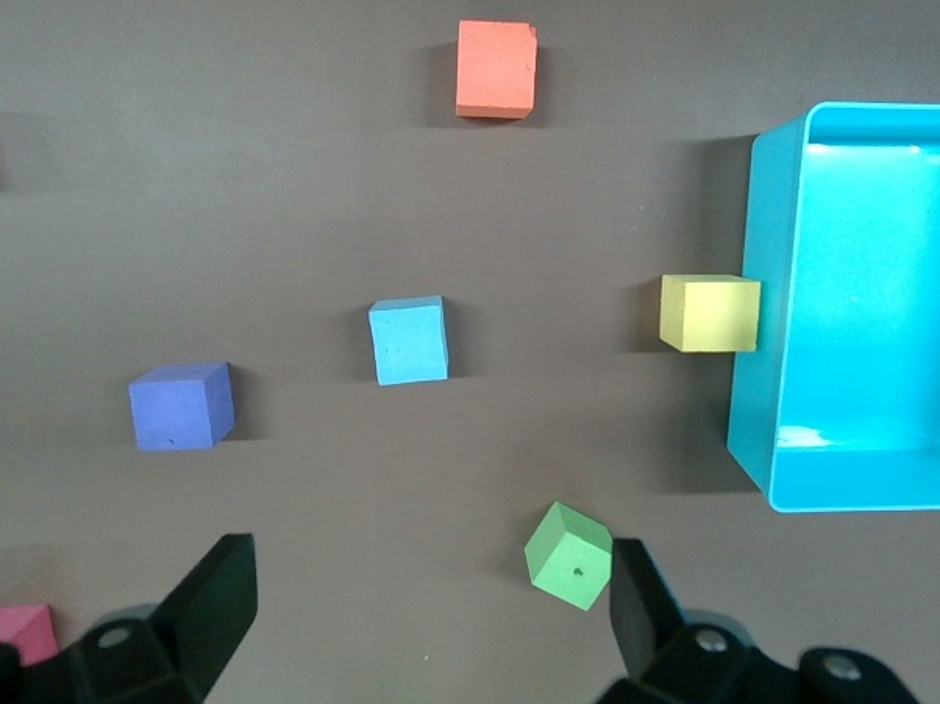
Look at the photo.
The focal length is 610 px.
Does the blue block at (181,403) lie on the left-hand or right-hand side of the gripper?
My answer: left.
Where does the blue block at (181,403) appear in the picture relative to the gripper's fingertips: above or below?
In the picture, the blue block at (181,403) is above the gripper's fingertips.
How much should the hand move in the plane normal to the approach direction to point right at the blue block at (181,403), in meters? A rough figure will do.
It's 0.23 m to the left and 0.04 m down.
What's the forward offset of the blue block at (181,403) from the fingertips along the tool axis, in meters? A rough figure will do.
Close to 0.33 m.
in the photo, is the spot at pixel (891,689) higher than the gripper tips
No.
